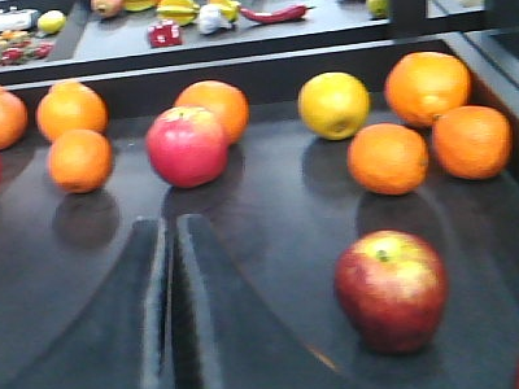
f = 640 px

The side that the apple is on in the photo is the right.
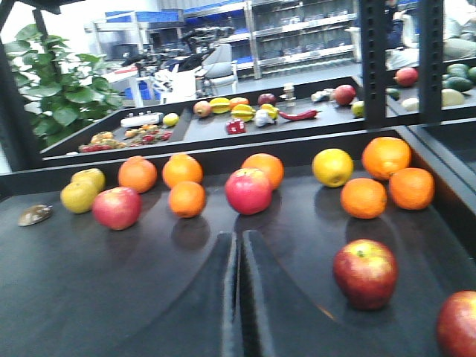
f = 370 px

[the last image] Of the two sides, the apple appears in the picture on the right.
